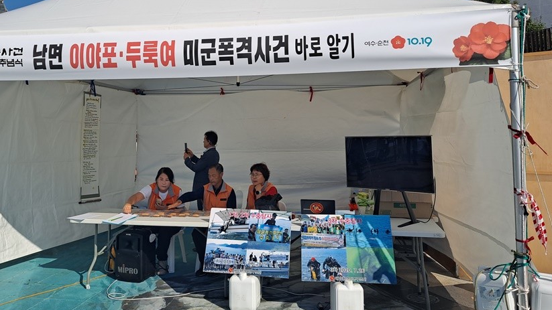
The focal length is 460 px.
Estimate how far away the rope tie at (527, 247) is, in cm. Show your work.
Edges: (532, 236), (529, 259)
Real span ≈ 16.0 cm
Apparent span = sqrt((532 - 529)^2 + (259 - 236)^2) = 23 px
Distance from the camera = focal length * real span / apparent span = 460 * 16.0 / 23 = 320.0 cm
